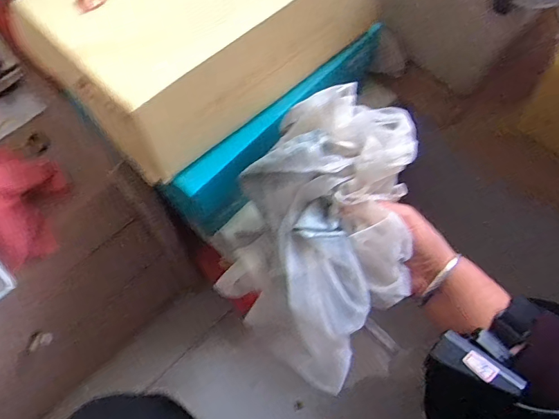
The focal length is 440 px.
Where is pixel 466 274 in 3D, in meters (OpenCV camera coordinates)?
(0.170, 0.060, 0.398)

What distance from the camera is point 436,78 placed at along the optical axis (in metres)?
0.61

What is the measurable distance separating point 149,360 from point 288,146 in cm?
59.7

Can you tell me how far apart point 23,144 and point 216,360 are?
20.19 inches

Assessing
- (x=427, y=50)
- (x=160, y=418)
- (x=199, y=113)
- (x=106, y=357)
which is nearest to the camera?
(x=199, y=113)

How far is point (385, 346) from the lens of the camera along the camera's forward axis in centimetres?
140.3

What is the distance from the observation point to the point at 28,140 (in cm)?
52.7

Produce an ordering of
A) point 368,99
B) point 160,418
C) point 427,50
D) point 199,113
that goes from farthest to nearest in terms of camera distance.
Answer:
point 368,99
point 427,50
point 160,418
point 199,113

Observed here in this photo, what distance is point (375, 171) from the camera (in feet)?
1.27

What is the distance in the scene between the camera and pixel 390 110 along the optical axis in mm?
405

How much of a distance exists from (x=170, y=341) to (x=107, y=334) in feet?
0.38

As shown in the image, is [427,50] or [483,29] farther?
[427,50]

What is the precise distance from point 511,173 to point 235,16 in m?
0.44

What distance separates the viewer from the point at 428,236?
1.305 feet

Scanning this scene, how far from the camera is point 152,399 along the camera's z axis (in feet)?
1.50

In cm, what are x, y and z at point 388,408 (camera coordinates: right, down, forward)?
(24.4, 44.5, 97.6)

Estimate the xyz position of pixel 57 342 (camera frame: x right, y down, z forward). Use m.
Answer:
(-0.348, 0.209, 0.685)

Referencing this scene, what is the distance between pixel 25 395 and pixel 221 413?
323 millimetres

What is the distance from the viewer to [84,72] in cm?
35.8

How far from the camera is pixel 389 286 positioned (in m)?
0.39

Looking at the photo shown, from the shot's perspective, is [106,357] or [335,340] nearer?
[335,340]

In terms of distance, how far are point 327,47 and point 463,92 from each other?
233 mm

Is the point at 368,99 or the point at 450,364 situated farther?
the point at 368,99
